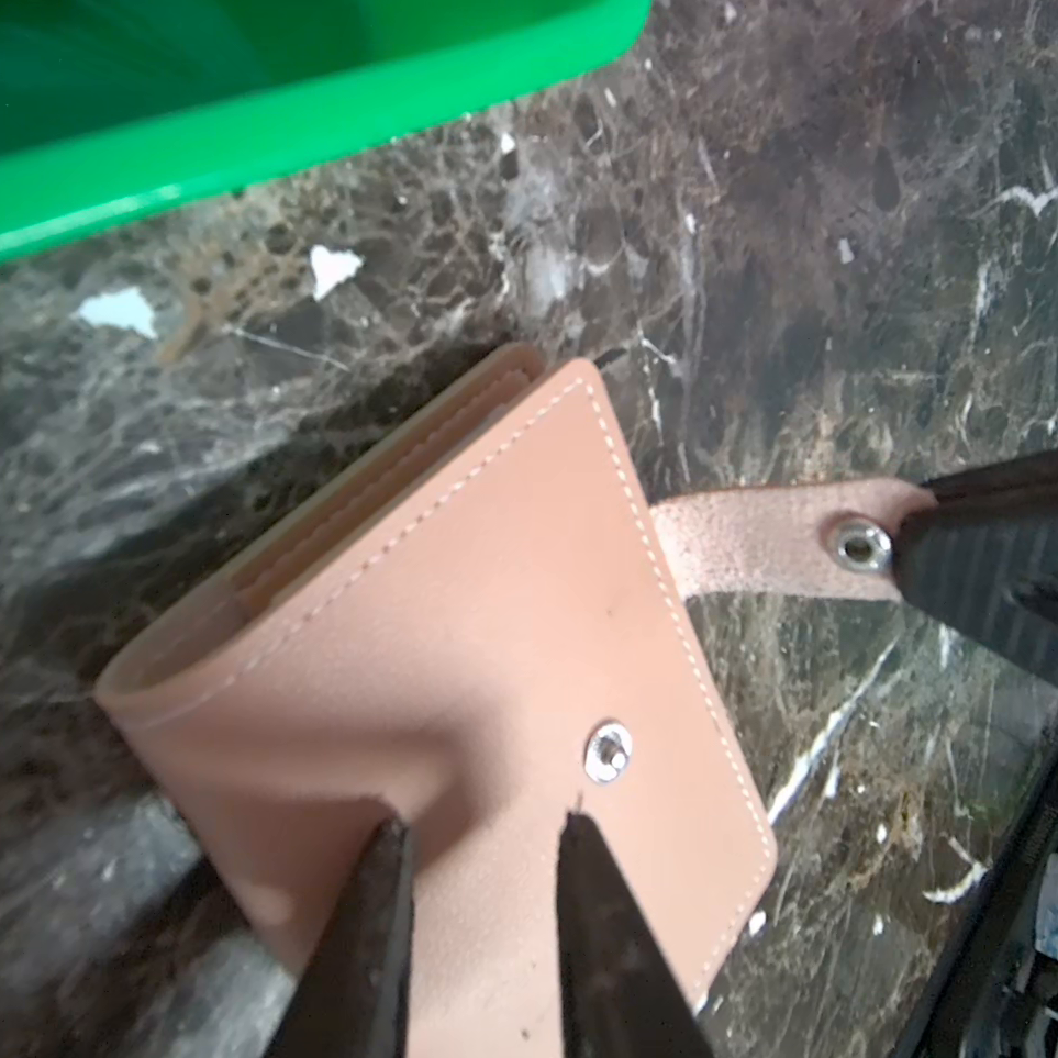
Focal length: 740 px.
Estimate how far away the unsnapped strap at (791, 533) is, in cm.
12.2
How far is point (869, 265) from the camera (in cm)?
20.1
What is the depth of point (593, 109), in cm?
13.3
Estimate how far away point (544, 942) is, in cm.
10.8
